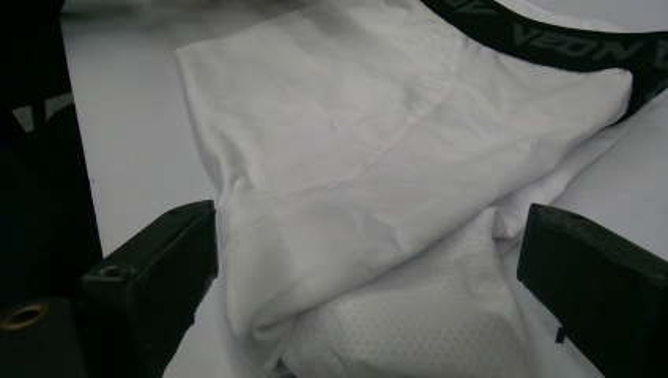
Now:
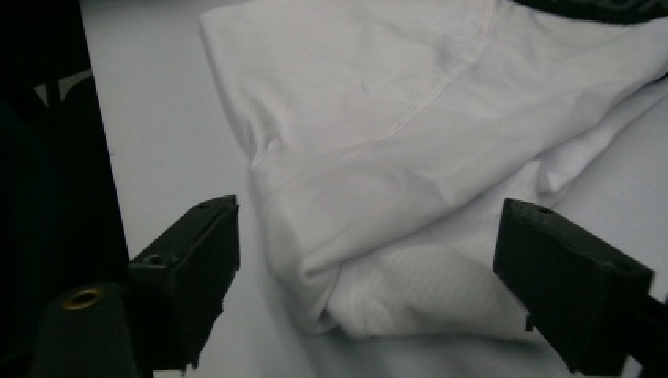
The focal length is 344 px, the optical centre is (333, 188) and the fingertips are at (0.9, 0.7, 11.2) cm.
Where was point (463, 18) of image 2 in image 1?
[432, 57]
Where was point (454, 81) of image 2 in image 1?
[420, 121]
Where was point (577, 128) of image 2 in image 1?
[532, 175]
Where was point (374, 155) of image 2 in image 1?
[336, 197]
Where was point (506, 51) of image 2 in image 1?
[471, 92]
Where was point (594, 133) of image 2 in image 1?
[552, 177]
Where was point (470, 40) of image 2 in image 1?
[437, 80]
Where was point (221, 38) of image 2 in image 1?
[195, 73]
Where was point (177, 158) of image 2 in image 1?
[152, 188]
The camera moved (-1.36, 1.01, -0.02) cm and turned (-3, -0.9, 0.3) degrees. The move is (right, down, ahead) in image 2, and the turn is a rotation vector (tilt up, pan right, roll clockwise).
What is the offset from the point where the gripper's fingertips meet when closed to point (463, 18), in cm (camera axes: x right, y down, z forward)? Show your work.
Same point in image 1: (432, 57)
Lens distortion: small
With the camera's turn undone = (432, 57) rotated by (3, 0.9, -0.3) degrees = (439, 35)
Disparity in x = 439 − 463 = -24 px
Pixels from centre = 439 − 333 = 106 px
Depth = (focal length × move right − pixels from centre × move ahead) ÷ disparity = (344 × (-1.36) − 106 × (-0.02)) ÷ (-24) = (-467.84 − (-2.12)) ÷ (-24) = -465.72 ÷ (-24) = 19.4 cm
Right of the camera = (x − centre x) × depth ÷ focal length = (463 − 333) × 19.4 ÷ 344 = 7.3 cm
Down from the camera = (y − centre y) × depth ÷ focal length = (18 − 188) × 19.4 ÷ 344 = -9.6 cm
From the fingertips = (right, down, depth) − fingertips = (7.3, -9.6, 19.4) − (0.9, 0.7, 11.2) = (6.4, -10.3, 8.2) cm
Would the fingertips close on that exact spot? no
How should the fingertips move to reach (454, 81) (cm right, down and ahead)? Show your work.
Same point in image 1: (420, 121)
Lens distortion: small
With the camera's turn undone = (420, 121) rotated by (3, 0.9, -0.3) degrees = (426, 101)
Disparity in x = 426 − 454 = -28 px
Pixels from centre = 426 − 333 = 93 px
Depth = (focal length × move right − pixels from centre × move ahead) ÷ disparity = (344 × (-1.36) − 93 × (-0.02)) ÷ (-28) = (-467.84 − (-1.86)) ÷ (-28) = -465.98 ÷ (-28) = 16.6 cm
Right of the camera = (x − centre x) × depth ÷ focal length = (454 − 333) × 16.6 ÷ 344 = 5.8 cm
Down from the camera = (y − centre y) × depth ÷ focal length = (81 − 188) × 16.6 ÷ 344 = -5.2 cm
From the fingertips = (right, down, depth) − fingertips = (5.8, -5.2, 16.6) − (0.9, 0.7, 11.2) = (4.9, -5.9, 5.4) cm
Would the fingertips close on that exact spot? no
